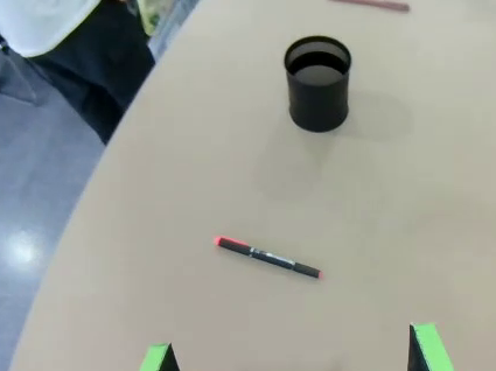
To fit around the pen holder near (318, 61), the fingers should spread 3 in.
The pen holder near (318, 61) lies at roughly 21 in from the camera.
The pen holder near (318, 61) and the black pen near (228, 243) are 10 in apart.
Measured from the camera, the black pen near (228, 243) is 20 in away.
